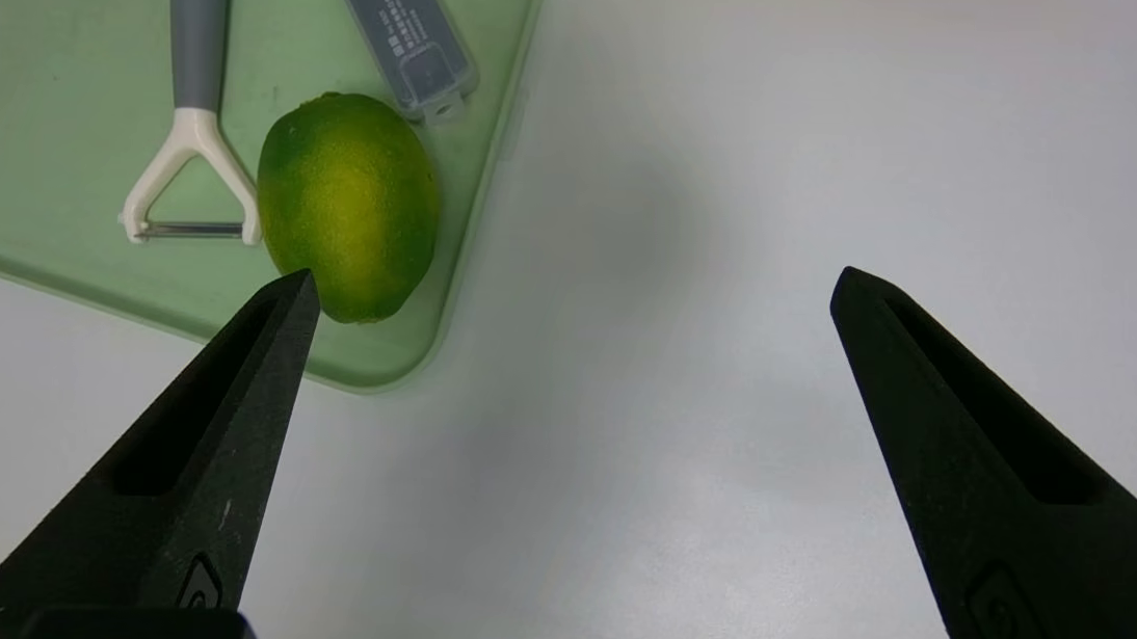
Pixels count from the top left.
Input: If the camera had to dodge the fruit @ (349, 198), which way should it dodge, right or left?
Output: right
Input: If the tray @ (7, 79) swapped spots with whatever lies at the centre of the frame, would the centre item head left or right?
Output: left
